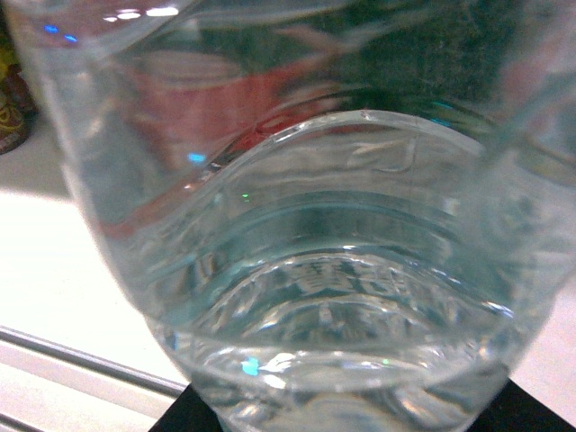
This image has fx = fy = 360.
Which is more close to camera, the spot at (485, 411) or the spot at (170, 385)?
=> The spot at (485, 411).
Any idea how far the spot at (89, 382) is from the spot at (40, 279)? Round it.
=> Around 4 in.
Find the real distance, not the image one, between the spot at (17, 113) and the spot at (170, 385). Round it.
=> Around 13 in.
Please report the distance between the lens and the spot at (89, 382). Round it.
=> Around 8 in.
From this vantage point, how far off is the spot at (33, 289)? Round it.
=> Around 10 in.
